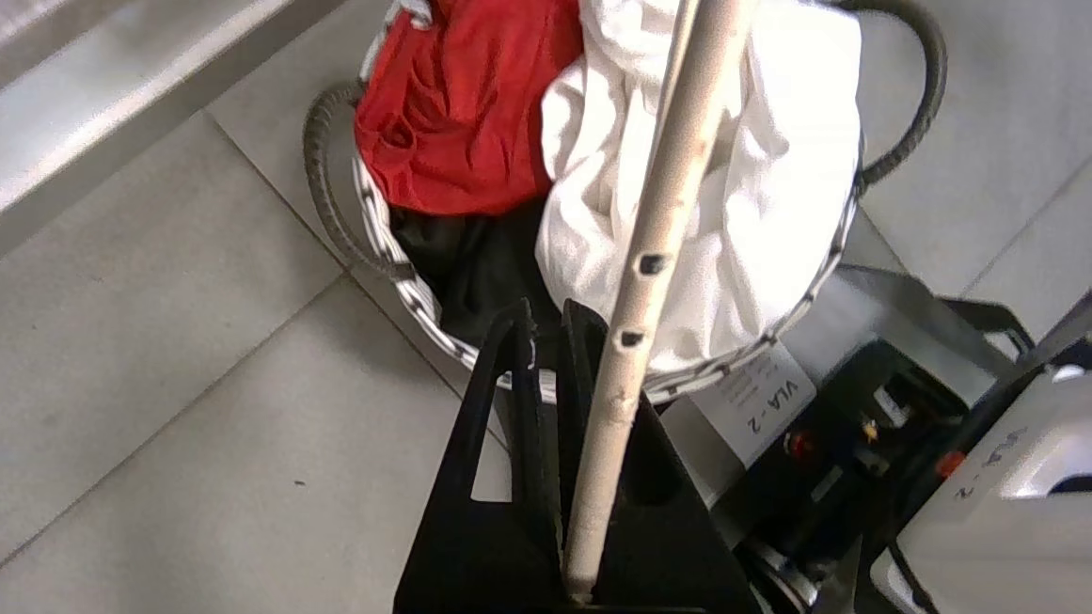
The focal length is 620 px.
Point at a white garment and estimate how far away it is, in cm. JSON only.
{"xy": [784, 158], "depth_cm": 34.2}
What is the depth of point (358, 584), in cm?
73.3
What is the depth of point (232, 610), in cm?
70.1
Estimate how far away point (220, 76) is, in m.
0.65
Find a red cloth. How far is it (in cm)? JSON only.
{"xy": [466, 71], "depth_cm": 37.0}
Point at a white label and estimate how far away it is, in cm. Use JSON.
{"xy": [751, 405], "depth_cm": 54.5}
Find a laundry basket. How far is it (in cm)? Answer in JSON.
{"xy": [383, 255], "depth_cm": 39.9}
